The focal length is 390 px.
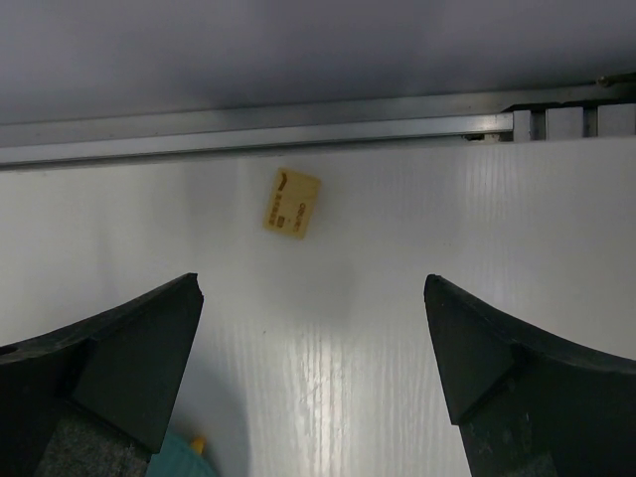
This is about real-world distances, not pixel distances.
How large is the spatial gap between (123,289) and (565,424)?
0.694 feet

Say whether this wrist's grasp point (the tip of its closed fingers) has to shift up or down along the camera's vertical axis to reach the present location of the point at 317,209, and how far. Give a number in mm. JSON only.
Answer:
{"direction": "up", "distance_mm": 33}

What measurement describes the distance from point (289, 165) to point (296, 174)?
0.043 ft

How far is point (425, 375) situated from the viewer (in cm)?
21.4

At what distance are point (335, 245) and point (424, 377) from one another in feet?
0.288

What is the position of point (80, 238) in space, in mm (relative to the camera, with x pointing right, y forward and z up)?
(-133, 210, -1)

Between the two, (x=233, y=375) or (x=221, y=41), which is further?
(x=233, y=375)

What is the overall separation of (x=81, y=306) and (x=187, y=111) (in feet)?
0.429

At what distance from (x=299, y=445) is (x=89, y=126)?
9.15 inches

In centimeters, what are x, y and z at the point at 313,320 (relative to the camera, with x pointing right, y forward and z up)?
(-0.7, 21.2, -4.6)

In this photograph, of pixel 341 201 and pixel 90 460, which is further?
pixel 341 201

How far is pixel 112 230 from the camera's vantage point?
0.686 feet

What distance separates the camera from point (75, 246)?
210mm

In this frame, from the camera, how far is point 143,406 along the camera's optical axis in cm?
10.5

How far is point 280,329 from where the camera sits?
21.2 centimetres

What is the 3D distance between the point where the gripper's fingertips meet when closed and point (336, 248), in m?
0.062

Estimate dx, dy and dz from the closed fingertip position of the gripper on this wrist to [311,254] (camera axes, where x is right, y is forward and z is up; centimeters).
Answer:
(-0.2, 6.0, 0.9)

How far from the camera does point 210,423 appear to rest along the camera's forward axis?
0.713 feet

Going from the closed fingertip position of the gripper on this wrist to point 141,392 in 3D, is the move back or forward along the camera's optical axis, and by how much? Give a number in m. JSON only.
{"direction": "back", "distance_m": 0.046}

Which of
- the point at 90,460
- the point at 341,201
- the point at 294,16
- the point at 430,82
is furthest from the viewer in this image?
the point at 430,82

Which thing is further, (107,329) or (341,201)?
(341,201)

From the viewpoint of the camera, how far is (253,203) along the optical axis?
0.679ft

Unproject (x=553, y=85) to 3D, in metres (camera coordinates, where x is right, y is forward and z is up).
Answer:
(0.144, 0.246, 0.095)

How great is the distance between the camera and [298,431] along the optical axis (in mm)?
217

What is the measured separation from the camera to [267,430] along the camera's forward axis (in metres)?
0.217

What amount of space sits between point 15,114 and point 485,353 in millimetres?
283

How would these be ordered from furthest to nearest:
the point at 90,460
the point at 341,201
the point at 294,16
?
the point at 341,201, the point at 294,16, the point at 90,460
